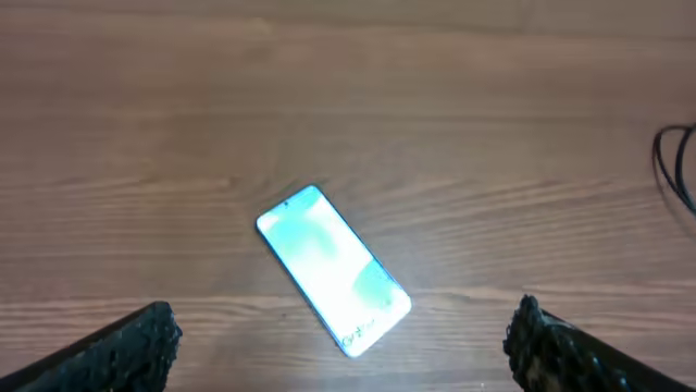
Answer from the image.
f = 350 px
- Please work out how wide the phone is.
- 7.4 centimeters
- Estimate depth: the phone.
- 32.4 centimeters
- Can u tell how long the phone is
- 15.9 centimeters
